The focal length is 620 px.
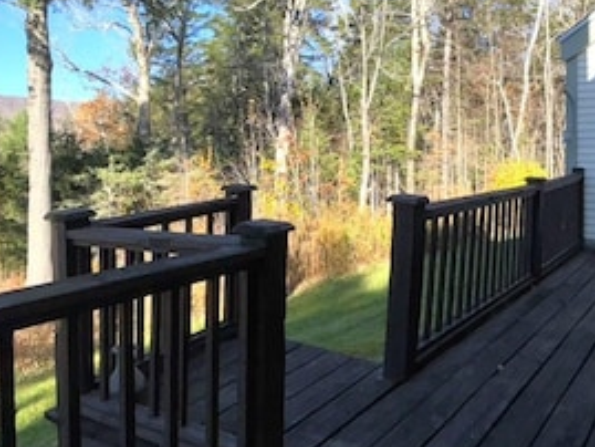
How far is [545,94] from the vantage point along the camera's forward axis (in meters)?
15.3

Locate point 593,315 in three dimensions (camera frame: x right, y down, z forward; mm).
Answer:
(2258, 668, 4682)

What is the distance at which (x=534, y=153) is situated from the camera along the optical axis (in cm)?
1560

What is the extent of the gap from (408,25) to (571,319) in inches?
483

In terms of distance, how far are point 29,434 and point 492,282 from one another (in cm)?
396

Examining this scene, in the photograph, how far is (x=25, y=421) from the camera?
227 inches

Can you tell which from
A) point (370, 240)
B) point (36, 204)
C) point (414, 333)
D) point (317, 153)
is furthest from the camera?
point (317, 153)

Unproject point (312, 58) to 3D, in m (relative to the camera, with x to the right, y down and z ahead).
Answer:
(0.46, -4.50, 16.14)

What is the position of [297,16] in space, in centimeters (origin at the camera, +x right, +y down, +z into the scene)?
(3, -511, 1456)

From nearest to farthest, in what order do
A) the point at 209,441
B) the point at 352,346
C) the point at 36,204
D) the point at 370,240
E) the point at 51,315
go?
the point at 51,315, the point at 209,441, the point at 352,346, the point at 370,240, the point at 36,204

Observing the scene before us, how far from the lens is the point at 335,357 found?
3.87m

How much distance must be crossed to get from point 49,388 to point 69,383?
5.09m

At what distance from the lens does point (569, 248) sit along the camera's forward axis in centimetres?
693

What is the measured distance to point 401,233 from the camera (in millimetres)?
3464

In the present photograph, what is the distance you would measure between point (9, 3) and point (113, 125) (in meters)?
7.08

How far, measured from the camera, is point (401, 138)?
16281 mm

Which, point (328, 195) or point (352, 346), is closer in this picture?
point (352, 346)

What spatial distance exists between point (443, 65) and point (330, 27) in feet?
10.6

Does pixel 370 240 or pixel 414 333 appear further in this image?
pixel 370 240

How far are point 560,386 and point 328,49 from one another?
1391 cm

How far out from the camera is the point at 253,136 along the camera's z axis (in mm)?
16125

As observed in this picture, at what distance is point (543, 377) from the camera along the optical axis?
11.5 ft
